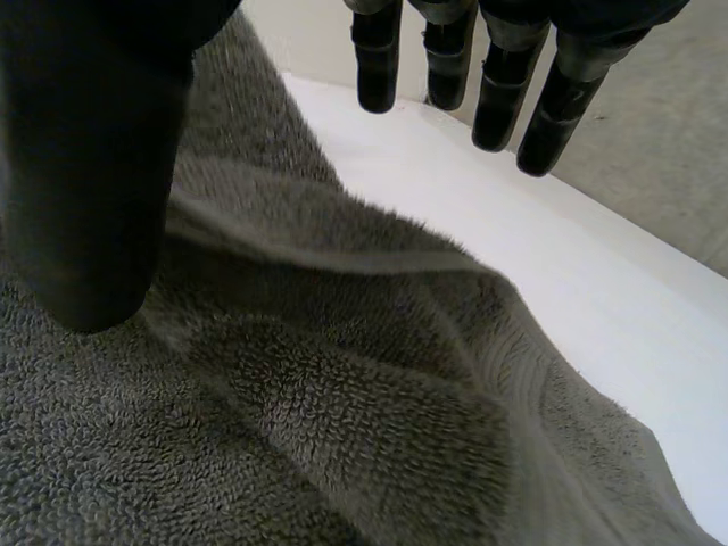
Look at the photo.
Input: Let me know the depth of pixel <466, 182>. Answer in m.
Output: 0.528m
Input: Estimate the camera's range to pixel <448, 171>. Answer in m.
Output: 0.548m
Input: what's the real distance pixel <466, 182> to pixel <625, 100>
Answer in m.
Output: 0.266m
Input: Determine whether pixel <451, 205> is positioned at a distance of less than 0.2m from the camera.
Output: No
